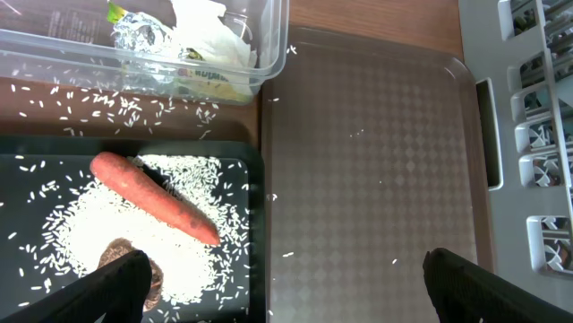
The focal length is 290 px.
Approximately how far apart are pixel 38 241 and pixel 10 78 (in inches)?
6.05

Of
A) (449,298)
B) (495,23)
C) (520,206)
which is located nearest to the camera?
(449,298)

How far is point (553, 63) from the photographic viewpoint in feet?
1.07

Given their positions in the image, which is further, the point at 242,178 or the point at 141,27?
the point at 242,178

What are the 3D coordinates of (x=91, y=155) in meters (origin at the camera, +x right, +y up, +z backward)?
(-0.186, 0.006, -0.272)

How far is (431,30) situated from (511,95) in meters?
0.14

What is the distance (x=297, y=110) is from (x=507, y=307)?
11.53 inches

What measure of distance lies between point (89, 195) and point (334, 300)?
0.27 metres

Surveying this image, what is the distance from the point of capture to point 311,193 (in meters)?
0.33

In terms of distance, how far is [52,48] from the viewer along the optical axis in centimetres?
19.8

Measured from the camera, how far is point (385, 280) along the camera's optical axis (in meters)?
0.33

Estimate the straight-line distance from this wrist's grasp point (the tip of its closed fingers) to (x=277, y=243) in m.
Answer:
0.22

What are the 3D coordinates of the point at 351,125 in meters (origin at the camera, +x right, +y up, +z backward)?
(0.076, 0.044, -0.354)

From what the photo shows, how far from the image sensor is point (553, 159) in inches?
12.45

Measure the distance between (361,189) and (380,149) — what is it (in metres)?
0.06

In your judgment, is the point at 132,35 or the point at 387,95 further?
the point at 387,95

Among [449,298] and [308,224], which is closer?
[449,298]

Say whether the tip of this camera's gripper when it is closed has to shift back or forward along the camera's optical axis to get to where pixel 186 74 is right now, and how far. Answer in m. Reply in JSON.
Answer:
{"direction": "forward", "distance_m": 0.143}

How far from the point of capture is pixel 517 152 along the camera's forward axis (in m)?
0.35

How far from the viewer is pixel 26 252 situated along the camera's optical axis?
247 millimetres

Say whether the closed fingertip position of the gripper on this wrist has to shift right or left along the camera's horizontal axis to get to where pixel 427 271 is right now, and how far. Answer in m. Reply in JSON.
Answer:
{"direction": "right", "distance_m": 0.047}

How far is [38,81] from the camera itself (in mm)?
273

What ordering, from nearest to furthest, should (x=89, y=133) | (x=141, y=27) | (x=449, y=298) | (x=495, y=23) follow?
(x=449, y=298), (x=141, y=27), (x=89, y=133), (x=495, y=23)

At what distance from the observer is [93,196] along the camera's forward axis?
0.876 feet

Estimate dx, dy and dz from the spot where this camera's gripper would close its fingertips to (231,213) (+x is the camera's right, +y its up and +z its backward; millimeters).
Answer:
(-58, -20, -203)

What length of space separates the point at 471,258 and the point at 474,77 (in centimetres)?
24.8

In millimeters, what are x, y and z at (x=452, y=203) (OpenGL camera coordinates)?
(211, -53, -373)
